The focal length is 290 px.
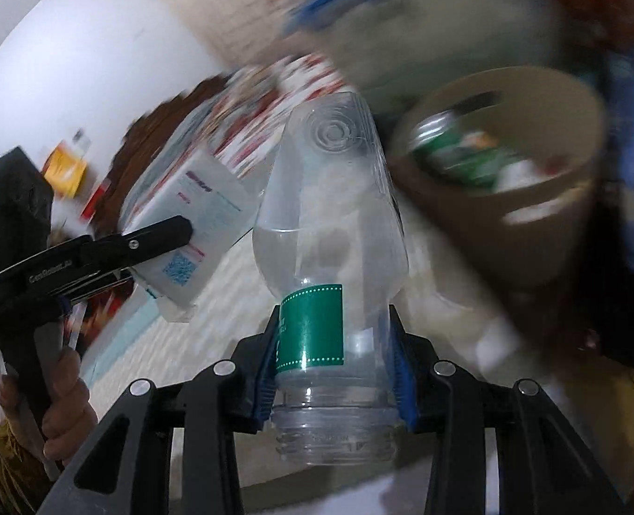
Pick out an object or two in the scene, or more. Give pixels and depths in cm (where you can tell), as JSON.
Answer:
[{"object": "tan bin", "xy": [520, 208], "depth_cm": 15.8}, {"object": "tissue pack", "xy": [196, 221]}]

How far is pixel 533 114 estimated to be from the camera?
235 millimetres

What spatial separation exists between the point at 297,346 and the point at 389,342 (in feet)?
0.10

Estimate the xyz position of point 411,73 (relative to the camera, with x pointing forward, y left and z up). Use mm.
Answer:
(367, -144, 288)

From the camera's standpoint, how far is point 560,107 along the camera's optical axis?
0.19 m

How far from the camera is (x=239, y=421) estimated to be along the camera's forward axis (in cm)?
6.7

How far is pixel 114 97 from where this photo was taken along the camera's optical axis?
1.64m

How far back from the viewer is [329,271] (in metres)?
0.10

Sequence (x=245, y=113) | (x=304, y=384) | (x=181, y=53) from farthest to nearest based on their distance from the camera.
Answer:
(x=181, y=53) > (x=245, y=113) > (x=304, y=384)

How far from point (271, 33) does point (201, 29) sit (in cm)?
90.5

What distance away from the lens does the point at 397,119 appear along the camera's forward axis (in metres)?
0.51

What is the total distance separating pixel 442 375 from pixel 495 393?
19 millimetres

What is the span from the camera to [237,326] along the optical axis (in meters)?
0.24

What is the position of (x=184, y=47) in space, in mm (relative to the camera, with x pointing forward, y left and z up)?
(1770, 1156, 1757)

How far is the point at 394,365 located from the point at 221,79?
2.62 m

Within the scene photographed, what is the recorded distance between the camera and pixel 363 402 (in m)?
0.08

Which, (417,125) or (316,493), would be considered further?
(417,125)

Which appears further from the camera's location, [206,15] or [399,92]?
[206,15]
